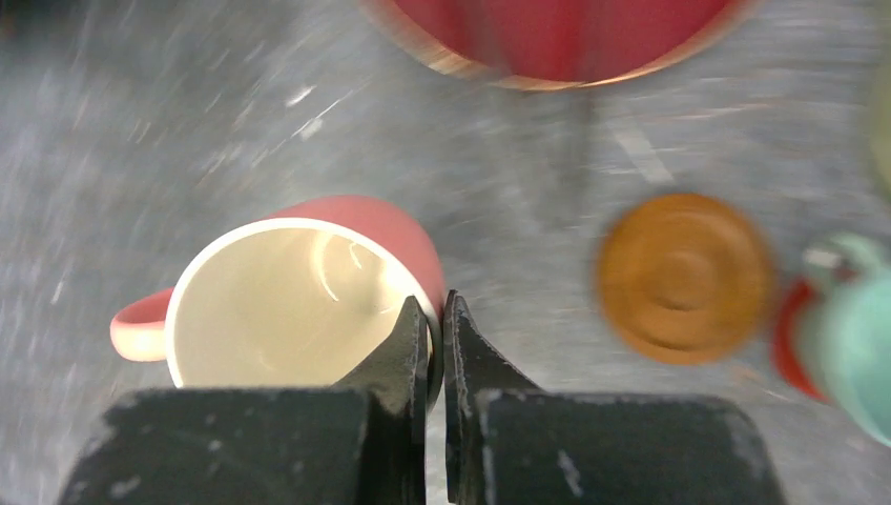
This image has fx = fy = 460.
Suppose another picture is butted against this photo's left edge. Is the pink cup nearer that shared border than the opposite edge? yes
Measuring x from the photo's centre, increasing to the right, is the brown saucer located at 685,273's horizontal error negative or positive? positive
